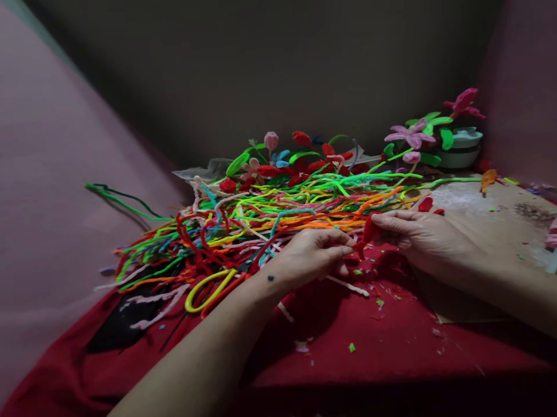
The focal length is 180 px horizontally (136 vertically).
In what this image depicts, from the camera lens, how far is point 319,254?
0.611 feet

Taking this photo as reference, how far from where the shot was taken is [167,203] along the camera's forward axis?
52.1 centimetres

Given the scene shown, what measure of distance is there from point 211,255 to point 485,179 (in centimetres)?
54.5

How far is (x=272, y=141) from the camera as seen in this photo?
40.5 cm

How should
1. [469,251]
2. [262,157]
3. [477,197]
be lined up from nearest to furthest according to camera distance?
[469,251]
[477,197]
[262,157]

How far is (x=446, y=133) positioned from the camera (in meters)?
0.295

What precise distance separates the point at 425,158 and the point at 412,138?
0.229 feet

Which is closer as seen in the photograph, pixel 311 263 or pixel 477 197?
pixel 311 263

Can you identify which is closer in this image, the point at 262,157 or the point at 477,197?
the point at 477,197

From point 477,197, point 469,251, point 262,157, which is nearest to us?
point 469,251

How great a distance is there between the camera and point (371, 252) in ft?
0.855

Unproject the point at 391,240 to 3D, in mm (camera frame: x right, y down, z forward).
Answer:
(150, 57, 219)

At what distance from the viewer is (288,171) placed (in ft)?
1.347

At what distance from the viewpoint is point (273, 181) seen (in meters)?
0.451

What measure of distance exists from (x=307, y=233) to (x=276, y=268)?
0.055 meters

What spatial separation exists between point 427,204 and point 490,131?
0.264 metres

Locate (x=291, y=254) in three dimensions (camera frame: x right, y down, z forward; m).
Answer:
(0.015, 0.062, 0.188)

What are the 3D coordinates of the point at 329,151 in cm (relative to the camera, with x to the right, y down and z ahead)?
(11.2, -16.4, 38.3)

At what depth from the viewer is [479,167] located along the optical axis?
0.311 metres

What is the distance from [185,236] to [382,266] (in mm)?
335

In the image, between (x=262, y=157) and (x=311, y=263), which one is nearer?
(x=311, y=263)

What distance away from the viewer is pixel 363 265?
9.79 inches

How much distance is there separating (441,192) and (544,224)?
0.492ft
